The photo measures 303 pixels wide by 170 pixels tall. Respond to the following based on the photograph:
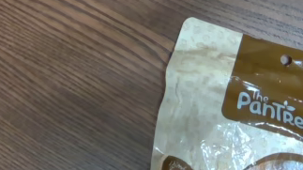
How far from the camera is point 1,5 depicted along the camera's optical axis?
245mm

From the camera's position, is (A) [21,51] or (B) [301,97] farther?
(A) [21,51]

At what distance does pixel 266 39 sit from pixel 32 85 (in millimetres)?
182

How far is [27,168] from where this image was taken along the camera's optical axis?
248mm

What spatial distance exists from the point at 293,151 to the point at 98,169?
14.2 centimetres

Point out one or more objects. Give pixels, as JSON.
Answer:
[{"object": "tan-and-brown clear-windowed snack pouch", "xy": [272, 146]}]

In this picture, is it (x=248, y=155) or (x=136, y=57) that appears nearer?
(x=248, y=155)

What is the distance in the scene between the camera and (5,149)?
0.250 m

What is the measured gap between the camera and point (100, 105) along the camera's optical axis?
237mm

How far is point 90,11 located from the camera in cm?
23.5

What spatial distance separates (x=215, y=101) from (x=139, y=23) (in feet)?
0.272

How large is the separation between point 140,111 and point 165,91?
0.025 m

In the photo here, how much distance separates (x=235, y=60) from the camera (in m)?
0.214

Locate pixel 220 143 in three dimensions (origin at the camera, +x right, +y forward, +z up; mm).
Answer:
(46, 201, -39)

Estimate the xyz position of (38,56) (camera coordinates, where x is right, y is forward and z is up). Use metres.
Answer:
(-0.088, 0.242, 0.023)

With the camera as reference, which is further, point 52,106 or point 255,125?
point 52,106

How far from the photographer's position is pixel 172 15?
0.745 ft

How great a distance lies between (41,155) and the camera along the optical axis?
245 millimetres
